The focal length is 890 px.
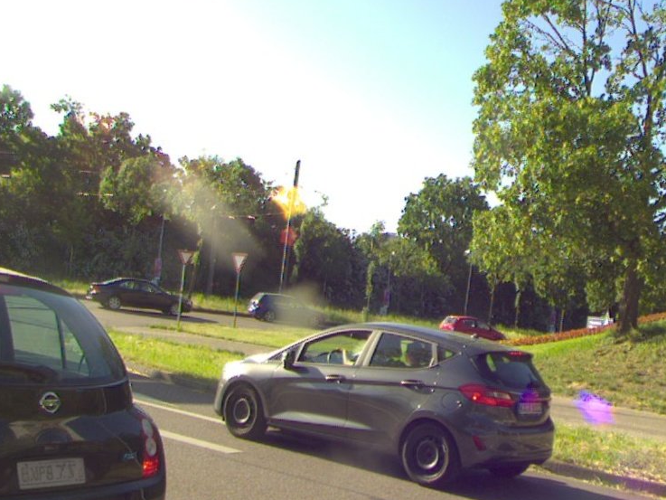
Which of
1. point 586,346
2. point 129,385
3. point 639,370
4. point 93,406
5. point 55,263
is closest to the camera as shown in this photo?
point 93,406

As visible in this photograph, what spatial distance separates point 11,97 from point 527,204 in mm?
65626

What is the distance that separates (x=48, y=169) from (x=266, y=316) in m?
36.7

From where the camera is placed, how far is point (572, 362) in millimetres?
23096

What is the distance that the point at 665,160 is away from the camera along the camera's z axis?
1983 centimetres

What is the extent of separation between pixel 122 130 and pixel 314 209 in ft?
80.0

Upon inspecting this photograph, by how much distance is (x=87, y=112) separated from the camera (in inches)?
3113

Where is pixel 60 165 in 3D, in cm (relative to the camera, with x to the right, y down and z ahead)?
(-2230, -656, 7672)

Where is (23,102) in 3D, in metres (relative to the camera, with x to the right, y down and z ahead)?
(-25.27, -11.52, 77.11)

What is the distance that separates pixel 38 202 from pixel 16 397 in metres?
74.1

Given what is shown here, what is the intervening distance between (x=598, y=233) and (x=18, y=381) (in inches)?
757

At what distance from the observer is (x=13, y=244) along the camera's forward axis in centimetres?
7258

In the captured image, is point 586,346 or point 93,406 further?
point 586,346

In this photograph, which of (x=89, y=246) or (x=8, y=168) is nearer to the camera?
(x=8, y=168)

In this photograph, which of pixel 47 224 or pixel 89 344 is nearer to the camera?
pixel 89 344

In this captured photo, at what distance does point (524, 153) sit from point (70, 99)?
62.4m

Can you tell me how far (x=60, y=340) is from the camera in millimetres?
4216

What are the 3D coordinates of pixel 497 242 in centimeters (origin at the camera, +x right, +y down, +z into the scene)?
(453, -18, 2428)

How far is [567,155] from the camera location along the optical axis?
63.7 feet

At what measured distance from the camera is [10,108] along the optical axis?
76492 millimetres

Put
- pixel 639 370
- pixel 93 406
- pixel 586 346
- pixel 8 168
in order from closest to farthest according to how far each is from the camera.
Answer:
pixel 93 406
pixel 639 370
pixel 586 346
pixel 8 168

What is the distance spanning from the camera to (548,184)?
2254 cm

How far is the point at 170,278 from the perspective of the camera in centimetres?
7838
